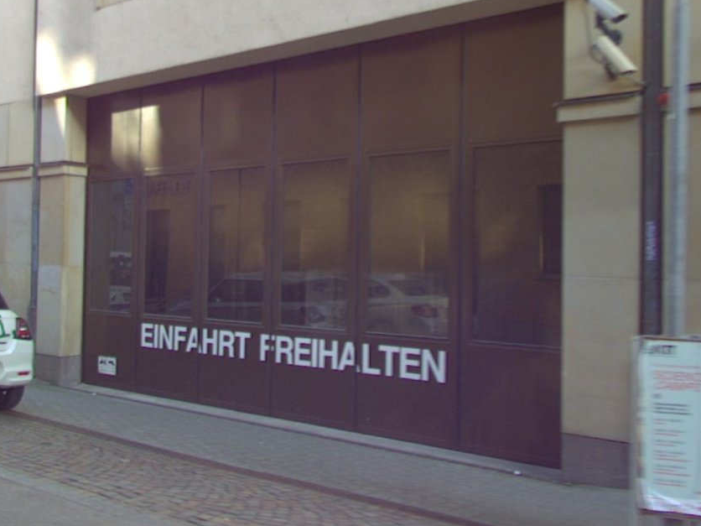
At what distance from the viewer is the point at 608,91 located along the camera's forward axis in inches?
283

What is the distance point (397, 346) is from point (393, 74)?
2737 millimetres

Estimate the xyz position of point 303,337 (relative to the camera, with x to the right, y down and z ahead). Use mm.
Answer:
(-544, 811, 9431)

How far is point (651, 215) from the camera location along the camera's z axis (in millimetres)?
7043

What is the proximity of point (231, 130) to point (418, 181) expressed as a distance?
2.64 metres

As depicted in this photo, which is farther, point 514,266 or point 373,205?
point 373,205

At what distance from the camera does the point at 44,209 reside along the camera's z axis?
11695 mm

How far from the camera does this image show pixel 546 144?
7823 mm

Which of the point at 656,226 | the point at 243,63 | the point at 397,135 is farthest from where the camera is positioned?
the point at 243,63

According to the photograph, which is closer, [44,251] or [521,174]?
[521,174]

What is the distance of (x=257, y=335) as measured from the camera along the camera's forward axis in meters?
9.80

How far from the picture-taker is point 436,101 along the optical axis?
8488 mm

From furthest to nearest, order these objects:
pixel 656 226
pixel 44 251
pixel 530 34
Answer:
1. pixel 44 251
2. pixel 530 34
3. pixel 656 226

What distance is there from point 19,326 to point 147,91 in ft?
13.0

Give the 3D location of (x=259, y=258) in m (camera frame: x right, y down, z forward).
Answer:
(-1.10, -0.05, 9.96)

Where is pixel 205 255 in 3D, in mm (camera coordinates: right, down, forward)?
(-1827, -93, 10368)

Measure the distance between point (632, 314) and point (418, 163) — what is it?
2.65m

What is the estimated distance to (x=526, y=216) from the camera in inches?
315

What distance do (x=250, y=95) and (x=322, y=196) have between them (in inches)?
65.6

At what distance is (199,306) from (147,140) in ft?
7.89

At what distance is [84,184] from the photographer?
11.7 m

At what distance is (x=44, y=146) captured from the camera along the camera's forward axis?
11.7 meters

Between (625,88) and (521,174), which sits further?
(521,174)
